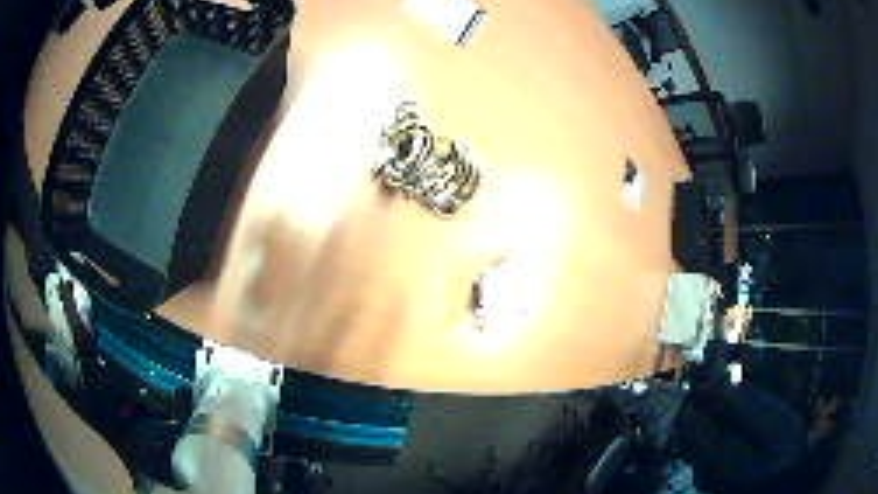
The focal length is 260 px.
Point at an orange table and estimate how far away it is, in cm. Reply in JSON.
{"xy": [306, 236], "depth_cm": 32.1}
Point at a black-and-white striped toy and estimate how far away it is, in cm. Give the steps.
Position in the image: (428, 159)
Edges: (383, 131), (463, 205)
Apparent size = sqrt((463 - 383)^2 + (205 - 131)^2) = 109 px
Real size ≈ 15.6 cm
Distance from the camera = focal length * real size / apparent size = 260 * 15.6 / 109 = 37.2 cm
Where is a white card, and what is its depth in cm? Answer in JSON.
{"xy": [445, 12], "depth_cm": 43.7}
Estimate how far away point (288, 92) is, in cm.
29.8
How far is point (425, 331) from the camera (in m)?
0.415
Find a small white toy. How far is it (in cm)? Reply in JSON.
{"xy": [498, 299], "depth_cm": 41.5}
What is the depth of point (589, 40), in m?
0.745
